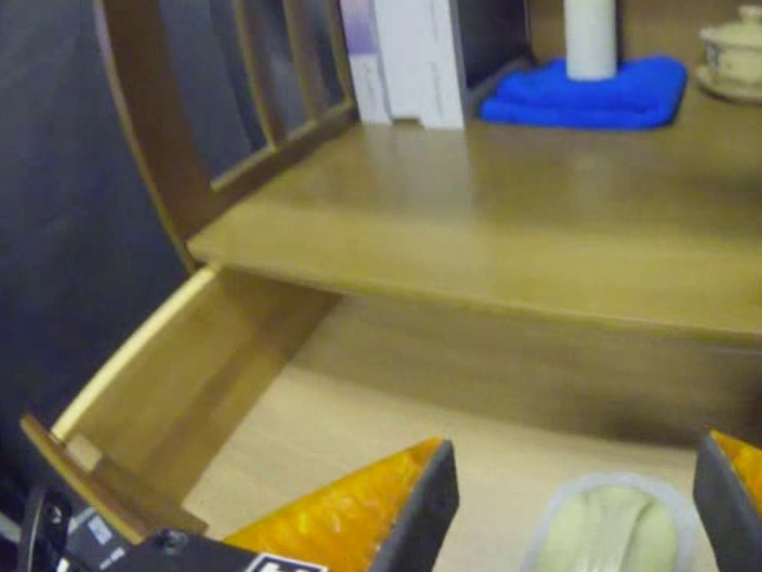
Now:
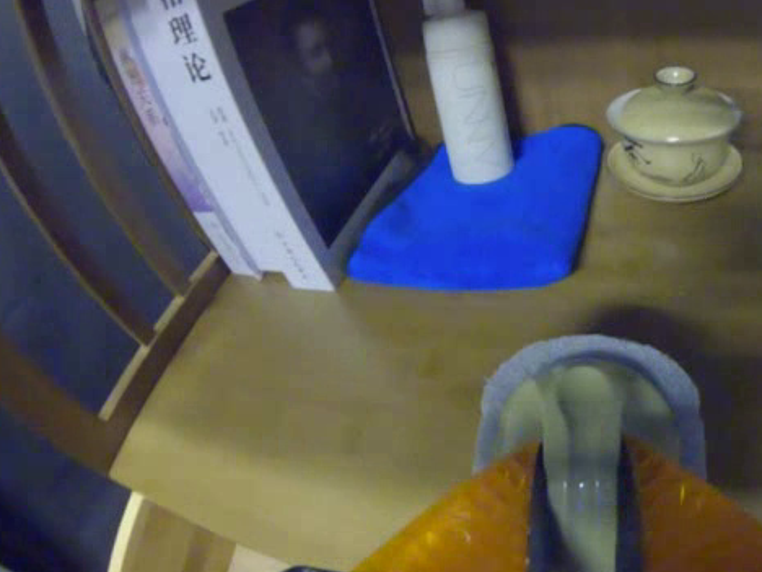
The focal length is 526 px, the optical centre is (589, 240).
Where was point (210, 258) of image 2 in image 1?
[348, 101]
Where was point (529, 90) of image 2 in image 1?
[633, 23]
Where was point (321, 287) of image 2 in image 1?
[452, 124]
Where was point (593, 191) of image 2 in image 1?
[684, 83]
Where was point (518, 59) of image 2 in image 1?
out of view
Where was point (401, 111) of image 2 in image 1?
[526, 29]
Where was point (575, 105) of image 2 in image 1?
[667, 38]
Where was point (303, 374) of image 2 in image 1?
[428, 169]
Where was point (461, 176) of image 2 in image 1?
[574, 73]
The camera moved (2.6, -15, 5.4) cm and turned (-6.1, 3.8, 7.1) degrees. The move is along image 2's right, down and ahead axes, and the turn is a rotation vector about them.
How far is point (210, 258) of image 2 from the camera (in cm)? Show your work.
Same point in image 1: (348, 101)
Lens distortion: too large to triangulate
Depth by eye: about 29.5 cm
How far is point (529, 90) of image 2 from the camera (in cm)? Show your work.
Same point in image 1: (633, 23)
Lens distortion: too large to triangulate
Depth by eye: about 36.3 cm
